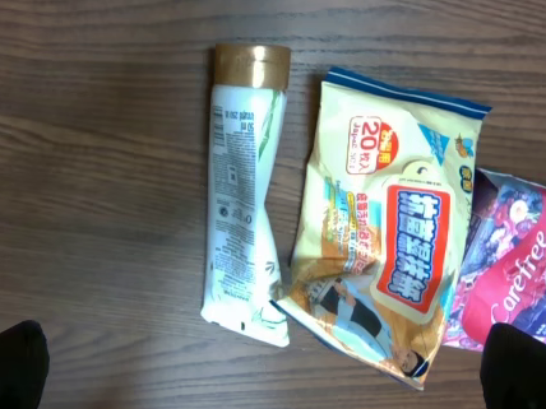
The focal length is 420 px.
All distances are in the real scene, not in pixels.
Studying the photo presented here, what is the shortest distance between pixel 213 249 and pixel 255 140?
0.091 meters

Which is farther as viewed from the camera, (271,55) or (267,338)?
(267,338)

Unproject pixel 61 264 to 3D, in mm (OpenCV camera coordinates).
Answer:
(-163, 46, 313)

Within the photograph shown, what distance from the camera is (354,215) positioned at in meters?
0.297

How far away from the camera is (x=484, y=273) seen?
0.295 m

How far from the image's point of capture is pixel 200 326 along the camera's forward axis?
344 mm

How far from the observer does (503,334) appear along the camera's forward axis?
87 mm

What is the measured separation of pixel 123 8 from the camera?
266 millimetres

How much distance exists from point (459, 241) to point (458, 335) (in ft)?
0.278

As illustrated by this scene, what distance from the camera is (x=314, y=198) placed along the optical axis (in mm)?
306

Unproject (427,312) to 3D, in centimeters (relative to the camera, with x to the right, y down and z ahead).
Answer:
(10.1, 7.1, 27.6)

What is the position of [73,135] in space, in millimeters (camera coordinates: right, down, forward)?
(-141, -49, 286)

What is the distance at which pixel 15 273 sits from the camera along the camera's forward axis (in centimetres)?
31.0

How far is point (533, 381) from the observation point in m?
0.075

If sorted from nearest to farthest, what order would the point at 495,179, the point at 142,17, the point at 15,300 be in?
the point at 142,17 < the point at 495,179 < the point at 15,300

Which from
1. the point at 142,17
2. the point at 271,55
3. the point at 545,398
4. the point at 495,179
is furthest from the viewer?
the point at 495,179

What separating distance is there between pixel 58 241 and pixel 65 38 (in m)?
0.146

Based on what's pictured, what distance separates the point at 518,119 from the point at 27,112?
1.187 feet

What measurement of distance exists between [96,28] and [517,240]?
319 millimetres

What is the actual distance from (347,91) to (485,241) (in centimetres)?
13.9

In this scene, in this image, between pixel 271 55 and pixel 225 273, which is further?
pixel 225 273

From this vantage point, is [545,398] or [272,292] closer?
[545,398]

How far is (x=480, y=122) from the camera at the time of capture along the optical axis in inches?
12.22
